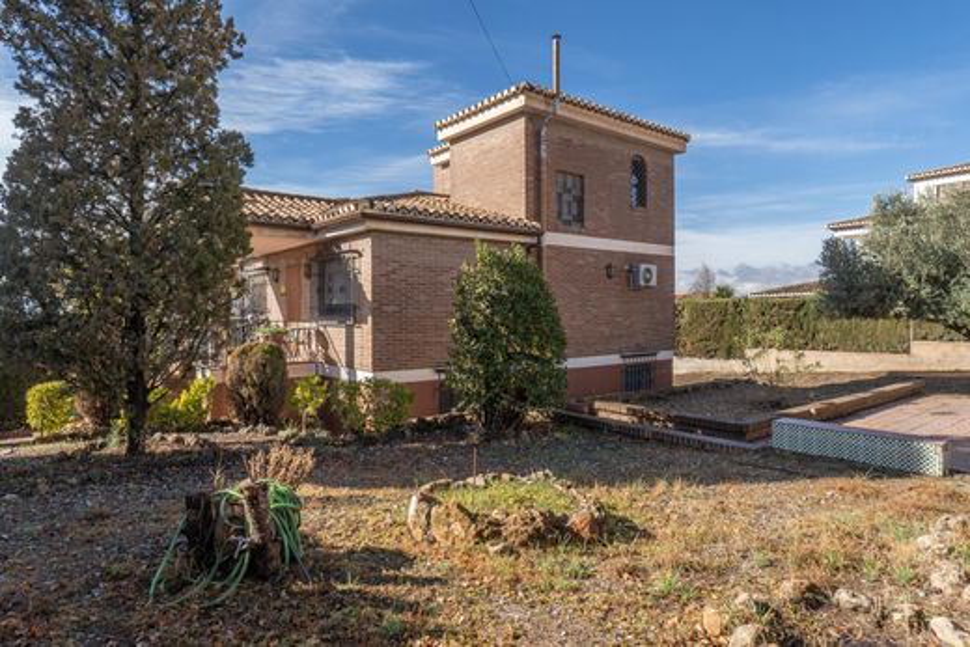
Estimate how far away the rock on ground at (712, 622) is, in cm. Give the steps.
Endpoints: (712, 607), (712, 637)
True size ≈ 18.5 cm
Apparent size = 637 − 607 = 30 px
Focal length ≈ 580 px
Depth = focal length × true size / apparent size = 580 × 18.5 / 30 = 357.7 cm
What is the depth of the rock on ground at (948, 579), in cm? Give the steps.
Endpoints: (928, 577), (967, 577)
True size ≈ 28.1 cm
Apparent size = 967 − 928 = 39 px
Depth = focal length × true size / apparent size = 580 × 28.1 / 39 = 417.9 cm
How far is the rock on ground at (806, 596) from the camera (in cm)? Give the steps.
Endpoints: (779, 585), (828, 601)
True size ≈ 35.2 cm
Apparent size = √((828 − 779)² + (601 − 585)²) = 52 px
Depth = focal length × true size / apparent size = 580 × 35.2 / 52 = 392.6 cm
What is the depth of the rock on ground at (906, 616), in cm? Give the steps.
Endpoints: (889, 616), (926, 616)
True size ≈ 23.2 cm
Apparent size = 926 − 889 = 37 px
Depth = focal length × true size / apparent size = 580 × 23.2 / 37 = 363.7 cm
